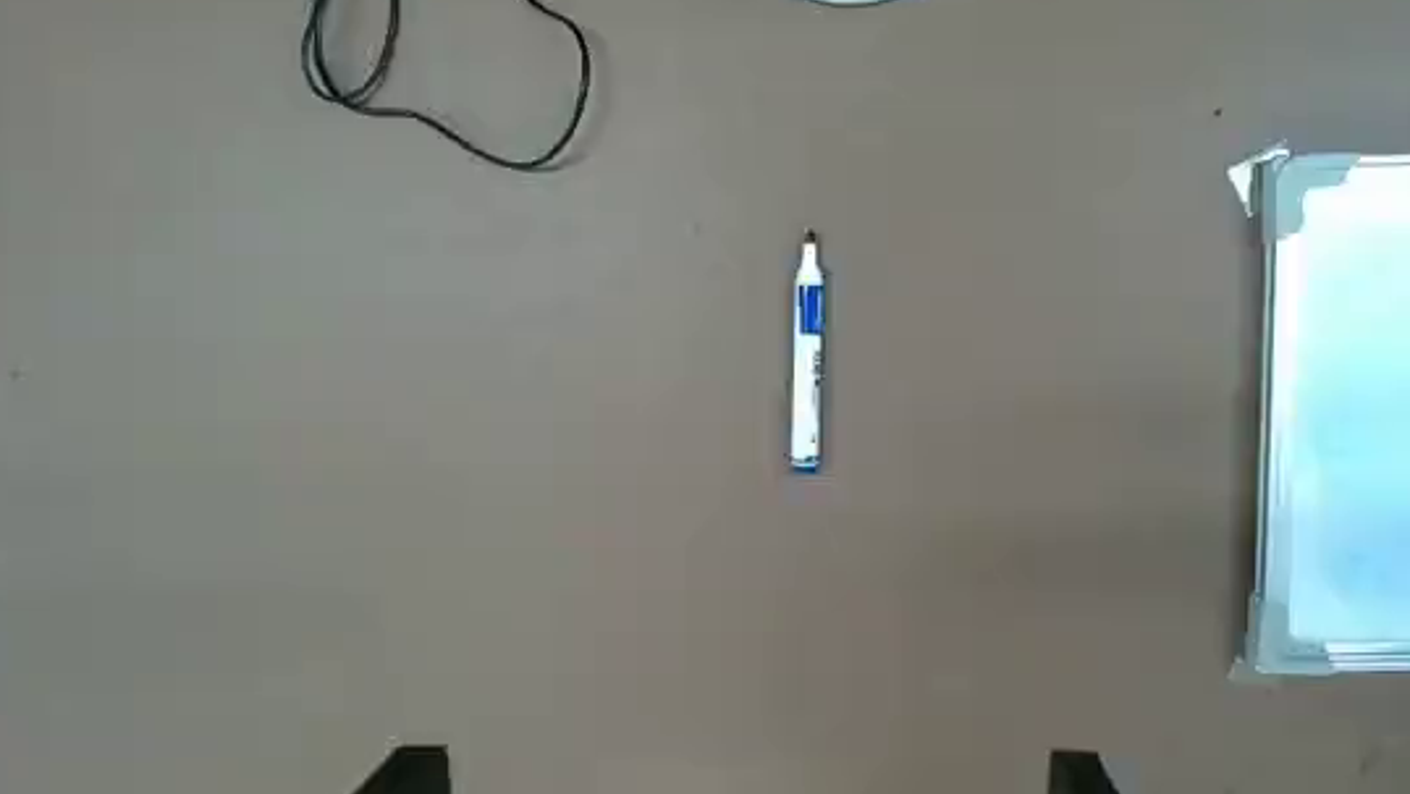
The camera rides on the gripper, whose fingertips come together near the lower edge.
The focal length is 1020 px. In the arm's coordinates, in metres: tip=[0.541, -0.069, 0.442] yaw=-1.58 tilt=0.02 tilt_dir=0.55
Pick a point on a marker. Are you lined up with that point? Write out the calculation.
Marker: at (808, 284)
Going straight down, the gripper lands at: (816, 443)
Gap right in the image ≈ -0.005 m
Gap up in the image ≈ 0.091 m
Image right, in the arm's axes = (cos(yaw), sin(yaw)) = (cos(-1.58), sin(-1.58)) = (-0.009, -1.000)
Image up, in the arm's axes = (-sin(yaw), cos(yaw)) = (1.000, -0.009)
Move = gap right × image right + gap up × image up = -0.005 × (-0.009, -1.000) + 0.091 × (1.000, -0.009) = (0.091, 0.004) m
New position = tip + move = (0.541, -0.069) + (0.091, 0.004) = (0.632, -0.065) m
Length of the move = √(0.091² + 0.004²) = 0.091 m
Lined up (within 0.02 m)? 0.091 ≥ 0.02, so no
